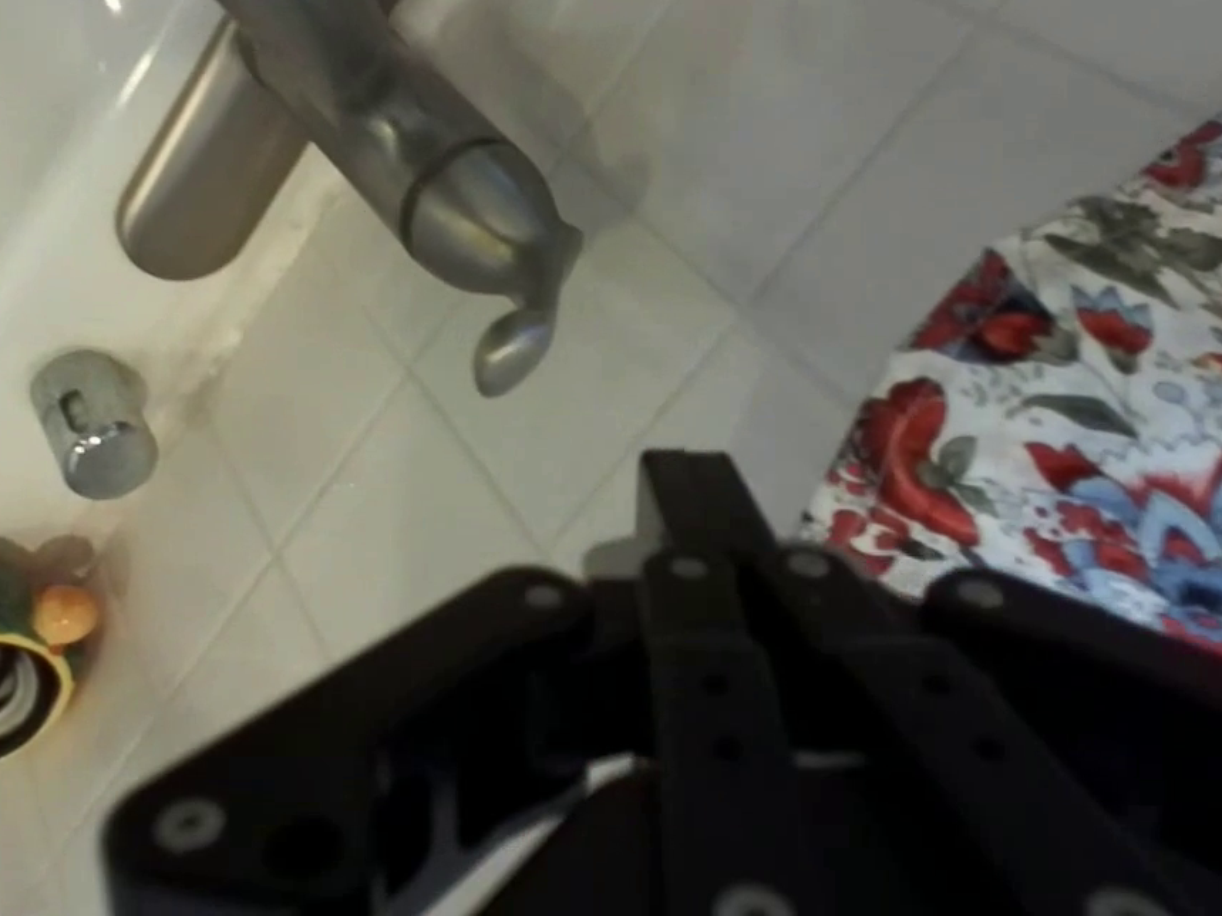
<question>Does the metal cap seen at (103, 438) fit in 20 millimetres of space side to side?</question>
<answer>no</answer>
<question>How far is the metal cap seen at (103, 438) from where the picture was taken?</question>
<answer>approximately 18.1 inches</answer>
